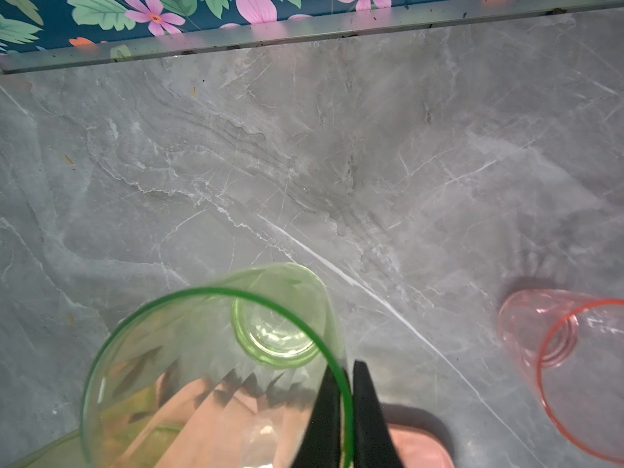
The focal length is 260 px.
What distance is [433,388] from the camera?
23.7 centimetres

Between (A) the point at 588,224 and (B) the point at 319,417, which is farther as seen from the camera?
(A) the point at 588,224

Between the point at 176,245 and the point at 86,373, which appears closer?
the point at 176,245

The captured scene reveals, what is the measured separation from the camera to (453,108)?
9.18 inches

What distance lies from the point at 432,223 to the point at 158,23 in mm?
384

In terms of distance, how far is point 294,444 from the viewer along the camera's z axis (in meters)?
0.113

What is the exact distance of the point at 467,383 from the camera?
229 mm

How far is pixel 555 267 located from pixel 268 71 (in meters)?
0.335

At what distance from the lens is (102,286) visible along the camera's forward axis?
0.346 meters

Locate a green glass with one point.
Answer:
[211,364]

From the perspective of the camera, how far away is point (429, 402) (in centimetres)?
23.8

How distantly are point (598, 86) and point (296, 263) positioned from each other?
316 mm

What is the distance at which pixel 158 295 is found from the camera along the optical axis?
0.326m

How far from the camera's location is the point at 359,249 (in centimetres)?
25.8

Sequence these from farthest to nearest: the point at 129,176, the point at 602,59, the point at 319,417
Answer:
the point at 129,176, the point at 602,59, the point at 319,417

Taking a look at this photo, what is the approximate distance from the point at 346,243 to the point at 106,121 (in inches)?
12.86

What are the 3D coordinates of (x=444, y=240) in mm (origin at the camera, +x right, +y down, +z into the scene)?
(126, 6, 235)

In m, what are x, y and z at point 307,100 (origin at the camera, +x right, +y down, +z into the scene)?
(-0.003, -0.133, 0.275)
